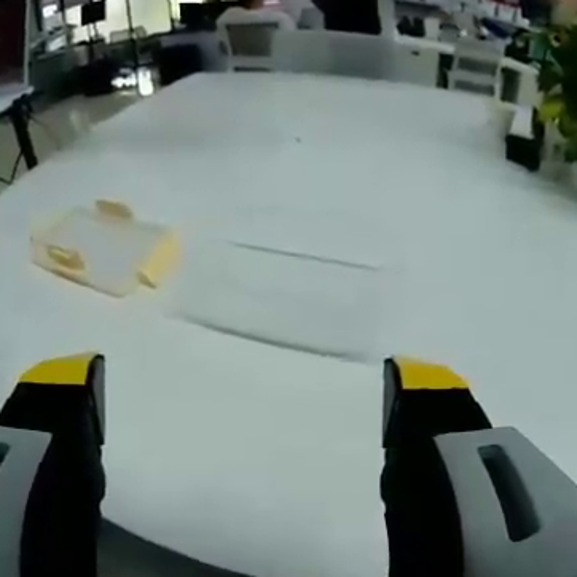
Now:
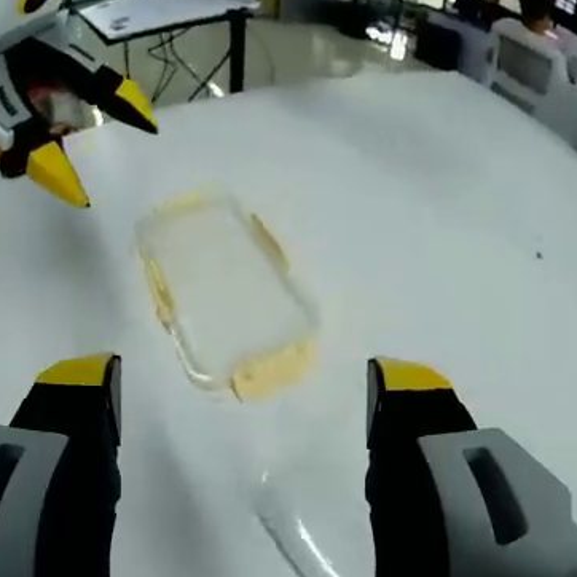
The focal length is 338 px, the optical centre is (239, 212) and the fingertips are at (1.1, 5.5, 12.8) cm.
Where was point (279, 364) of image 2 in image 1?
[160, 257]
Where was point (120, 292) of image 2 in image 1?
[41, 288]
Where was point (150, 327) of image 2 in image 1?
[72, 291]
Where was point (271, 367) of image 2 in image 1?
[156, 260]
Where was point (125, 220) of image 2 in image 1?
[17, 254]
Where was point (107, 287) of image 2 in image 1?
[31, 292]
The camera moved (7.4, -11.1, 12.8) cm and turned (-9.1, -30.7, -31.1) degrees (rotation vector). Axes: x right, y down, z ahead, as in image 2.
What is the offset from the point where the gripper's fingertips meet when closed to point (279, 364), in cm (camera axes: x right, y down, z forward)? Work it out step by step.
In image 1: (160, 257)
Lens distortion: too large to triangulate
Estimated depth ≈ 21.7 cm
Right of the camera ≈ 2.8 cm
Down from the camera ≈ 10.6 cm
Offset = (right, down, depth) − fingertips = (2.8, 10.6, 21.7) − (1.1, 5.5, 12.8) = (1.7, 5.1, 8.9) cm
Would closing now pinch that exact spot? no
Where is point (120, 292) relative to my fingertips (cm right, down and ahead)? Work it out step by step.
In image 1: (41, 288)
Lens distortion: too large to triangulate
Estimated depth ≈ 26.3 cm
Right of the camera ≈ -9.9 cm
Down from the camera ≈ 6.7 cm
Offset = (right, down, depth) − fingertips = (-9.9, 6.7, 26.3) − (1.1, 5.5, 12.8) = (-11.0, 1.2, 13.5) cm
Would closing now pinch that exact spot? no
